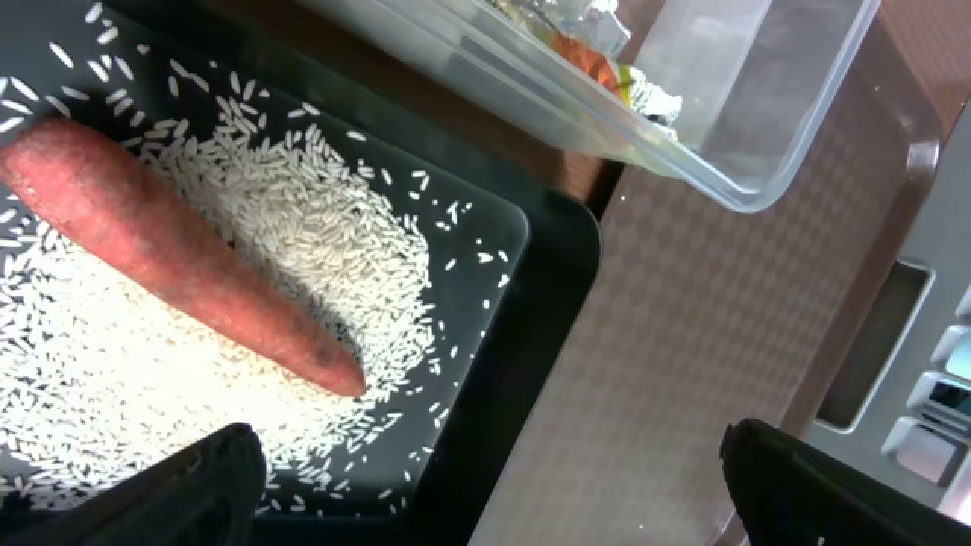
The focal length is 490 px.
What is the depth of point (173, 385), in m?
0.17
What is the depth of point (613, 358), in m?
0.28
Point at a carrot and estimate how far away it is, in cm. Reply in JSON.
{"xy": [72, 173], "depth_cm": 12.5}
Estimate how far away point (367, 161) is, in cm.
18.6
